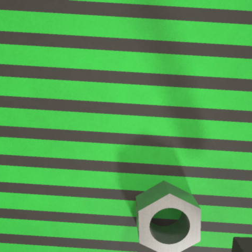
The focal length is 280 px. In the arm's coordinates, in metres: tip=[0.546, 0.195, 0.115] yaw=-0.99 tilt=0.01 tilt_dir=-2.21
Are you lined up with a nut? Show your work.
Nut: at (173, 232)
Spot straight below the gripper: (110, 215)
Error right in the image: about 0.029 m
Error up in the image: about -0.003 m
Image right, in the arm's axes = (cos(yaw), sin(yaw)) = (cos(-0.99), sin(-0.99)) = (0.549, -0.836)
Image up, in the arm's axes = (-sin(yaw), cos(yaw)) = (0.836, 0.549)
Move = error right * image right + error up * image up = 0.029 * (0.549, -0.836) + (-0.003) * (0.836, 0.549) = (0.013, -0.026) m
Target = tip + move = (0.546, 0.195) + (0.013, -0.026) = (0.559, 0.169) m
Distance to move = sqrt(0.013^2 + (-0.026)^2) = 0.029 m
Lined up (within 0.02 m)? 0.029 >= 0.02, so no
